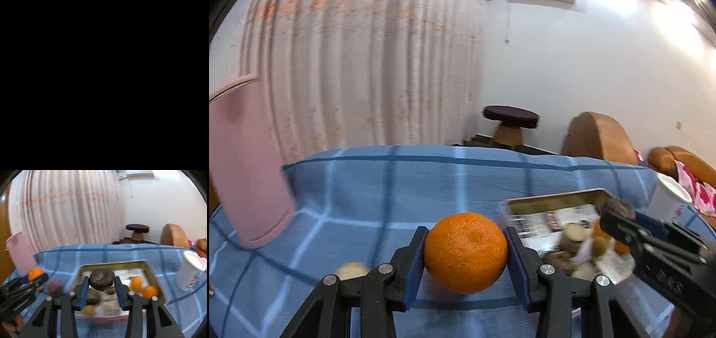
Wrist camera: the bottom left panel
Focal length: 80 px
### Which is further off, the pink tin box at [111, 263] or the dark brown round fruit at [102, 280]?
The pink tin box

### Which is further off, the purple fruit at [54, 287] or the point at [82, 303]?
The purple fruit at [54, 287]

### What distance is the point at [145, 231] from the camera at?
160.2 centimeters

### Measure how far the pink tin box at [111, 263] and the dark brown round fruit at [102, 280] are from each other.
12.2 centimeters

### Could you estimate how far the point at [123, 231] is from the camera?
232.0 centimeters

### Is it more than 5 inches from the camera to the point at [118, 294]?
No

